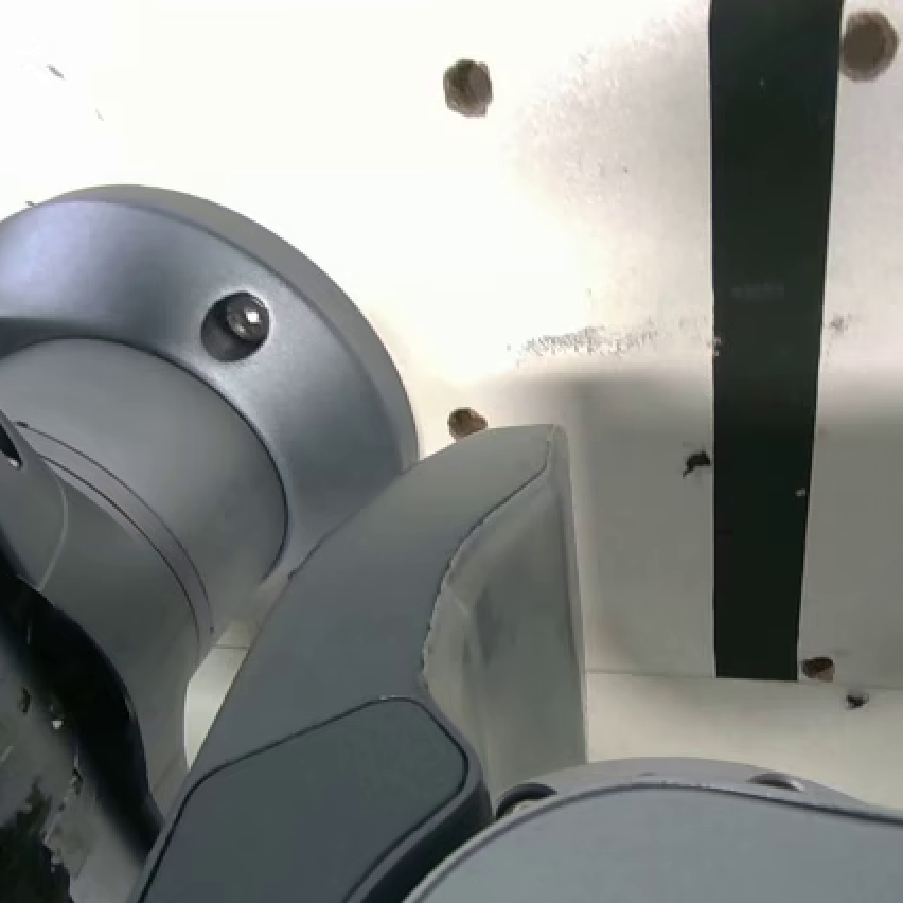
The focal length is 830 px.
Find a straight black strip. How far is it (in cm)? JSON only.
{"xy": [772, 47], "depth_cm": 12.9}
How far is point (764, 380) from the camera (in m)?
0.162
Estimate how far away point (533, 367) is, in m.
0.169
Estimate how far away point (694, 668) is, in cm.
21.0
